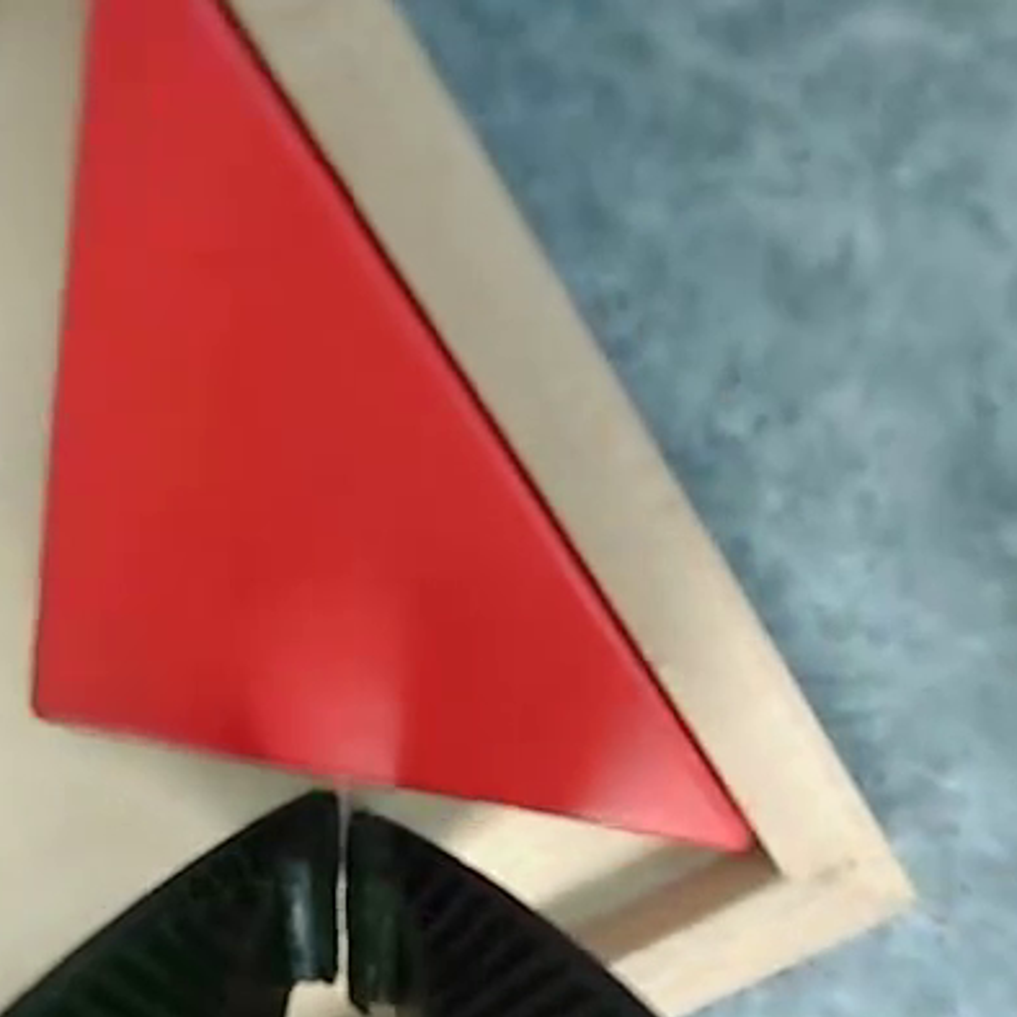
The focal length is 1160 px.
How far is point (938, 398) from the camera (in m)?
0.099
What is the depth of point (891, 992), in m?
0.123
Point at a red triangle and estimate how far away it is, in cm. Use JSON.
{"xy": [311, 569], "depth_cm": 10.4}
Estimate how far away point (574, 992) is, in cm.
9.6
